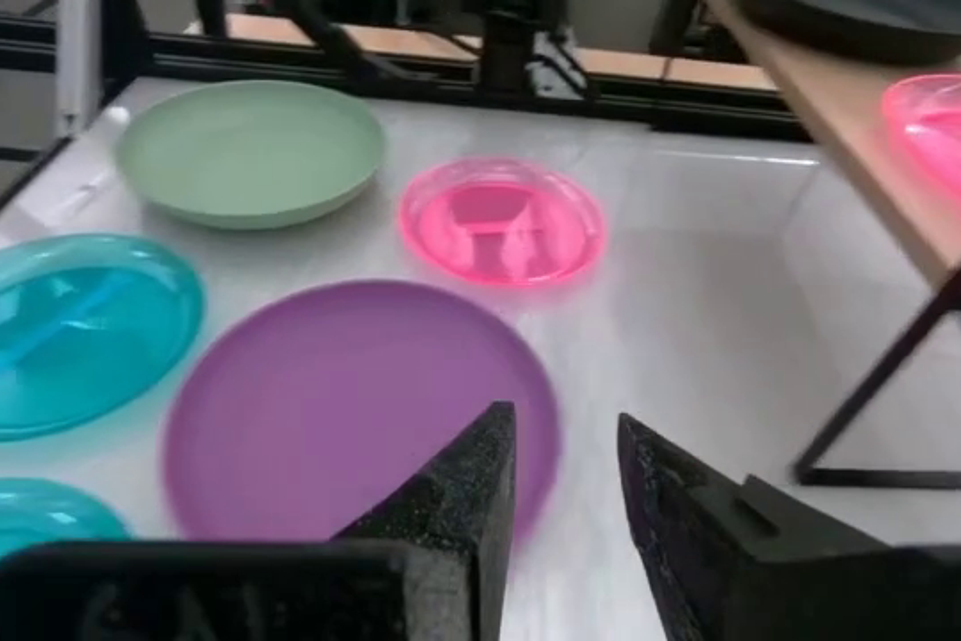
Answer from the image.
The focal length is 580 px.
In the left-right direction, how far is the small pink plate at [500, 223] from the fingers in mm?
=> 11 mm left
what's the forward distance to the small pink plate at [500, 223] from the fingertips along the tool axis
A. 345 mm B. 683 mm C. 174 mm
=> A
